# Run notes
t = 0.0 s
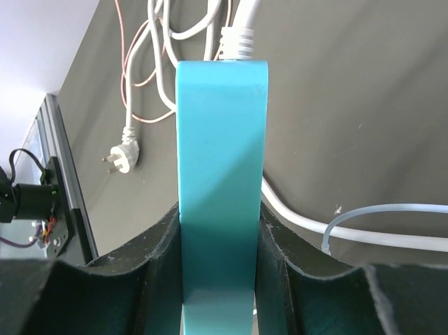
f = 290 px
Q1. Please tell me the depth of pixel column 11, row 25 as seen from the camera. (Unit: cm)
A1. 57.0

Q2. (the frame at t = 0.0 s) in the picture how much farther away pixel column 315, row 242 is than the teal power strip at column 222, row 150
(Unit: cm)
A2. 10.0

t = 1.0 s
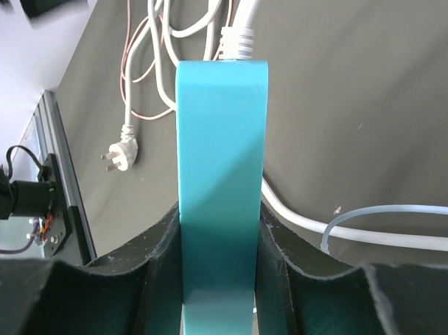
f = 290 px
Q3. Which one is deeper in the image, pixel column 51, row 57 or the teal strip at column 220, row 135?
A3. pixel column 51, row 57

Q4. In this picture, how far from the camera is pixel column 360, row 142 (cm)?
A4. 18.9

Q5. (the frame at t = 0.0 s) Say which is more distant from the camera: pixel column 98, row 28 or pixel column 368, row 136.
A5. pixel column 98, row 28

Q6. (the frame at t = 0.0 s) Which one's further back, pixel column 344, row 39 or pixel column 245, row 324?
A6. pixel column 344, row 39

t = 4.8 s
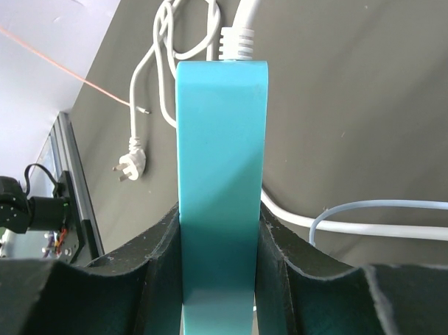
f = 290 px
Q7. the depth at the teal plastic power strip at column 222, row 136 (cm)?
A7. 9.8

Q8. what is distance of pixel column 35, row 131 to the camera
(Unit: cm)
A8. 74.5

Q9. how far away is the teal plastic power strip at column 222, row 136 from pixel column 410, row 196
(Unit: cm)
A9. 14.2

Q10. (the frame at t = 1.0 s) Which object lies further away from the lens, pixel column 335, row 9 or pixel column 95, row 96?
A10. pixel column 95, row 96

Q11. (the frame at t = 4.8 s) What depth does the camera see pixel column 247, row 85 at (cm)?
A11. 9.4

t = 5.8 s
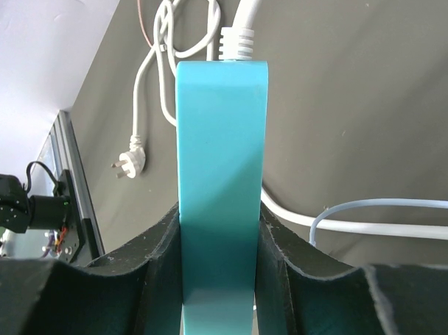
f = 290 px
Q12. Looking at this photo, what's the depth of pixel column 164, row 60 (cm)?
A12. 40.5

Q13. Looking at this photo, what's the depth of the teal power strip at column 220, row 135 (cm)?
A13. 9.9

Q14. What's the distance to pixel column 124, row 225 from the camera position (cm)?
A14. 41.2

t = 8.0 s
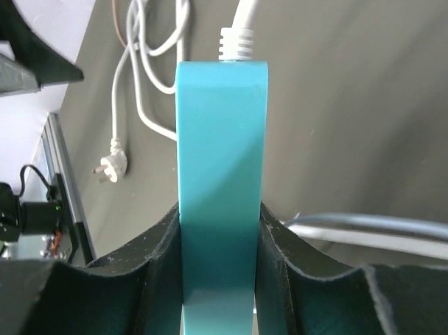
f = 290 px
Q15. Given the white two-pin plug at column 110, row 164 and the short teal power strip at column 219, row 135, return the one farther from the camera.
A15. white two-pin plug

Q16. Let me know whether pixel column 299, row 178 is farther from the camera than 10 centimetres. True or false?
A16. True

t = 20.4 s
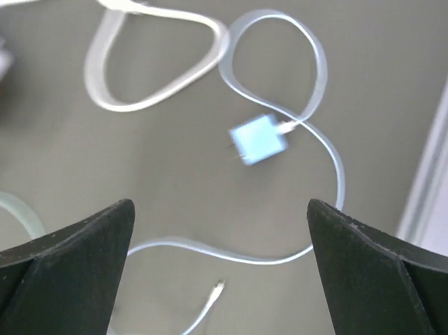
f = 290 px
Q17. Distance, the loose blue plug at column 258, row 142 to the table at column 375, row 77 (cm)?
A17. 15.4

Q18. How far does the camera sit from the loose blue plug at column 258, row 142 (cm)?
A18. 29.5

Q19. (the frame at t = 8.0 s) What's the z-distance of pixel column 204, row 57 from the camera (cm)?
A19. 29.1

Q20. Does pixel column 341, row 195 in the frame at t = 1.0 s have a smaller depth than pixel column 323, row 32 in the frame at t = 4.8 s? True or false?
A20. True

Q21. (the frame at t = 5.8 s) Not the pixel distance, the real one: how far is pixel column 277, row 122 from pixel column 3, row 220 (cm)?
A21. 47.3

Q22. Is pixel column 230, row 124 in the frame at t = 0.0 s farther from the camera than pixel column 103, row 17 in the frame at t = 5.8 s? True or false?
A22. False

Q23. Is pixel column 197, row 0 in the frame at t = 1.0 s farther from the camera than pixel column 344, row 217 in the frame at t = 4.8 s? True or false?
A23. True

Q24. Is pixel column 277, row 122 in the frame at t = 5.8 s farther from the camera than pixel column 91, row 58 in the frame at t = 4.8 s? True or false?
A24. False

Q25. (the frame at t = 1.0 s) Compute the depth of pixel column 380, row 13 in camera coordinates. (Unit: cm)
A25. 19.1

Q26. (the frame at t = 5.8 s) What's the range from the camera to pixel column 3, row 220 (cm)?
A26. 46.6

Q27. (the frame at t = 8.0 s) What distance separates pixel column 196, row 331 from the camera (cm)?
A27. 12.5

